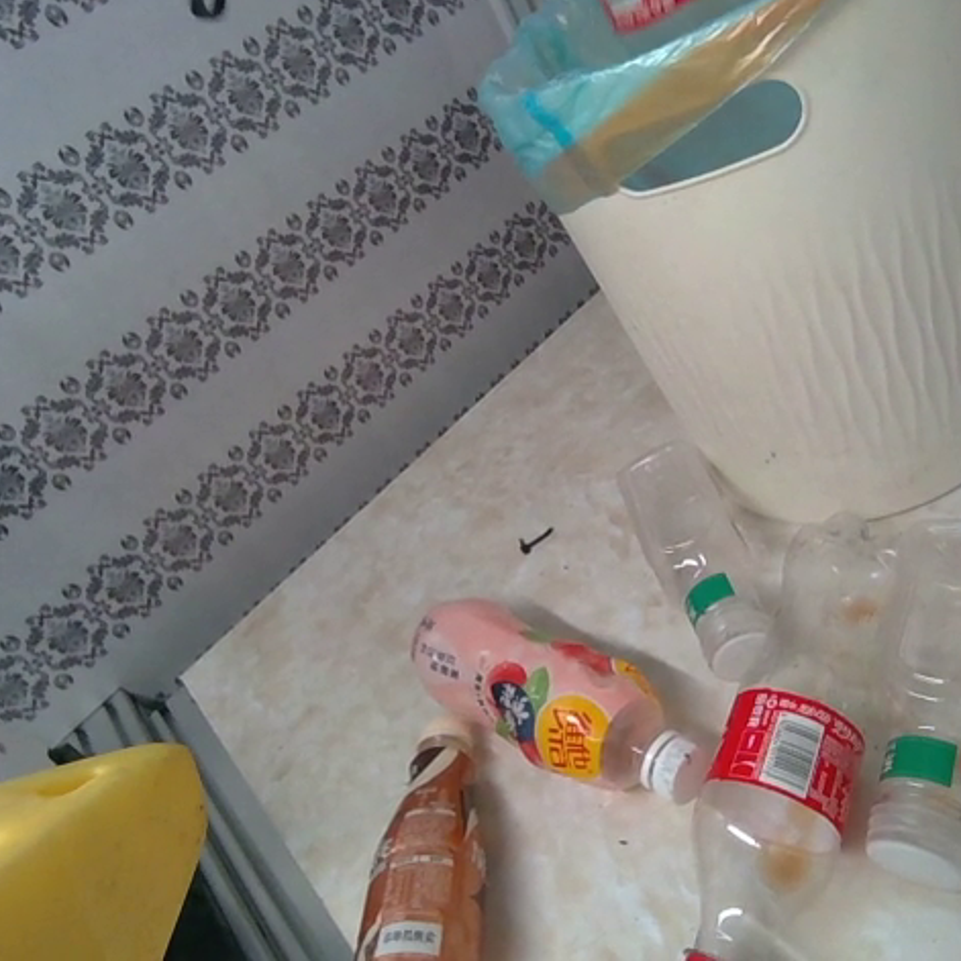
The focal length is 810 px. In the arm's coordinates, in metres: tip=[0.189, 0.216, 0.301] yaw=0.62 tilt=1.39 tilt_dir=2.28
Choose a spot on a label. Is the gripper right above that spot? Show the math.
Label: at (788, 745)
Spot straight below the gripper: below the image
Offset right in the image ≈ -0.015 m
Offset up in the image ≈ 0.148 m
Image right, in the arm's axes = (cos(yaw), sin(yaw)) = (cos(0.62), sin(0.62)) = (0.814, 0.581)
Image up, in the arm's axes = (-sin(yaw), cos(yaw)) = (-0.581, 0.814)
Move = offset right × image right + offset up × image up = -0.015 × (0.814, 0.581) + 0.148 × (-0.581, 0.814) = (-0.098, 0.112) m
Target = tip + move = (0.189, 0.216) + (-0.098, 0.112) = (0.091, 0.328) m
Length of the move = √((-0.098)² + 0.112²) = 0.149 m
Lined up (within 0.02 m)? 0.149 ≥ 0.02, so no
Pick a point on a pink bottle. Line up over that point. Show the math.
Pink bottle: at (576, 706)
Spot straight below the gripper: below the image
Offset right in the image ≈ -0.112 m
Offset up in the image ≈ 0.197 m
Image right, in the arm's axes = (cos(yaw), sin(yaw)) = (cos(0.62), sin(0.62)) = (0.814, 0.581)
Image up, in the arm's axes = (-sin(yaw), cos(yaw)) = (-0.581, 0.814)
Move = offset right × image right + offset up × image up = -0.112 × (0.814, 0.581) + 0.197 × (-0.581, 0.814) = (-0.206, 0.095) m
Target = tip + move = (0.189, 0.216) + (-0.206, 0.095) = (-0.017, 0.311) m
Length of the move = √((-0.206)² + 0.095²) = 0.227 m
Lined up before moving (within 0.02 m)? 0.227 ≥ 0.02, so no
